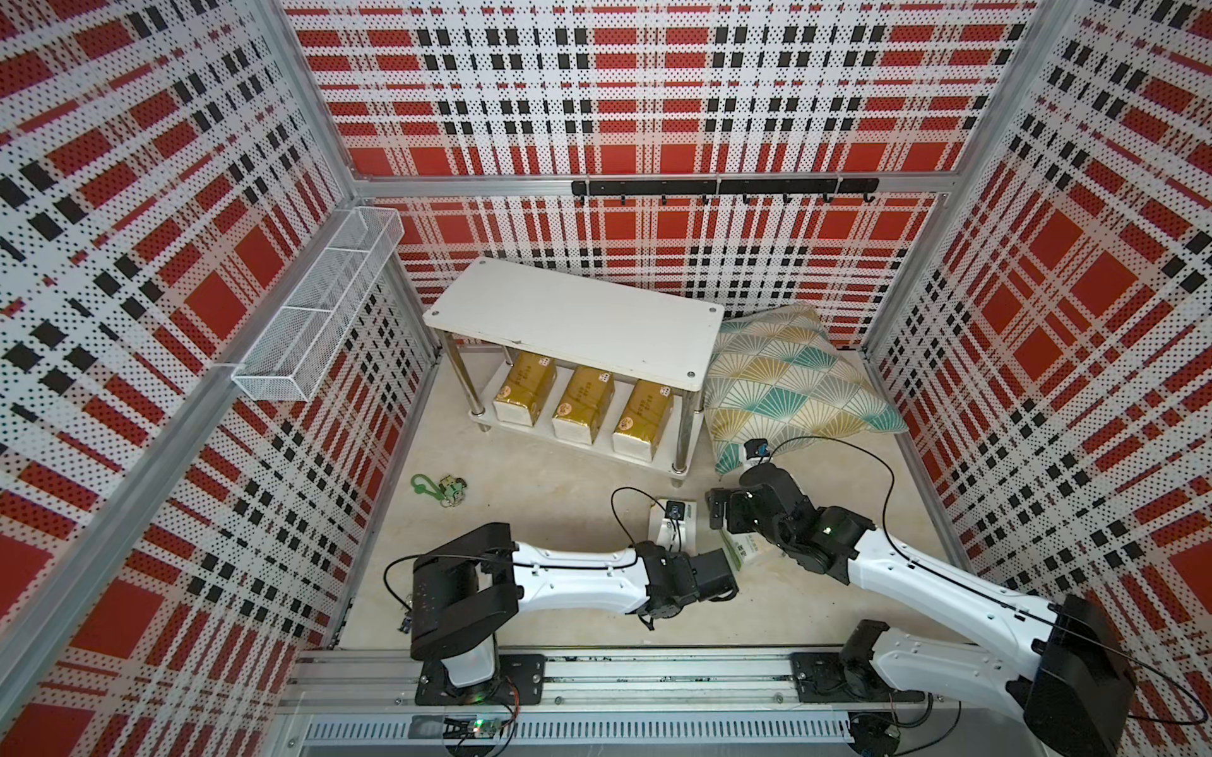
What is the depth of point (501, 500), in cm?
96.1
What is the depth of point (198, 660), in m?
0.60
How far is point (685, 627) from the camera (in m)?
0.80
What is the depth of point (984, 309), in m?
0.89
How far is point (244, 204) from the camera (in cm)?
67.9
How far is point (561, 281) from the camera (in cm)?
87.8
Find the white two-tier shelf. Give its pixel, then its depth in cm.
(615, 372), 73.9 cm
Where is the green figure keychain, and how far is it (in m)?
(450, 491), 0.954 m
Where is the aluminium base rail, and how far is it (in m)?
(673, 701), 0.743 m
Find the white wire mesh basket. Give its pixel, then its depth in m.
(288, 363), 0.694 m
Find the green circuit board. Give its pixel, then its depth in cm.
(452, 727), 73.5 cm
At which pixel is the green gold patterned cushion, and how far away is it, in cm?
(778, 376), 95.3 cm
